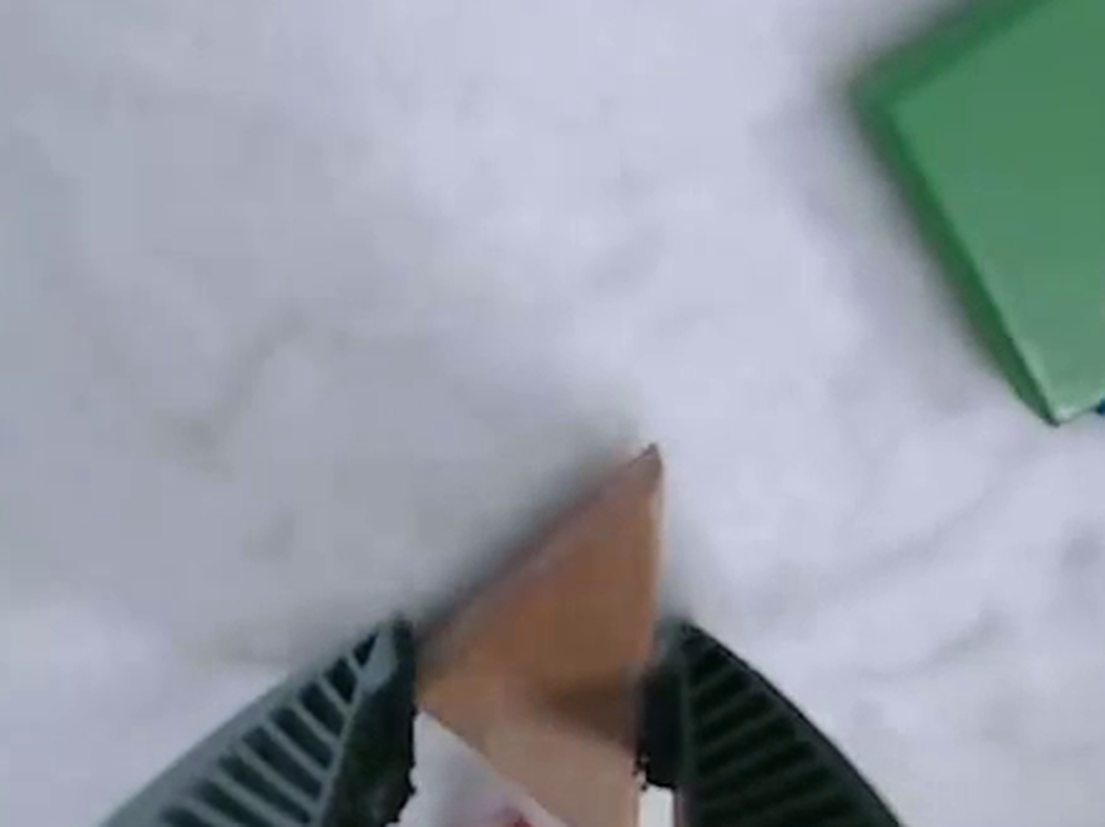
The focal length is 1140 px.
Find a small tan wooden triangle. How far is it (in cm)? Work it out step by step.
Location: (573, 601)
Edge pixels: (425, 632), (655, 657)
Size in the image = sqrt((655 - 425)**2 + (657 - 632)**2) = 231 px
Physical size ~ 2.3 cm
Distance = focal length * physical size / size in the image = 1140 * 2.3 / 231 = 11.4 cm
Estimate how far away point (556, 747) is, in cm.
11.7
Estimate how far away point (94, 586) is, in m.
0.115
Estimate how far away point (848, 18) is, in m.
0.095
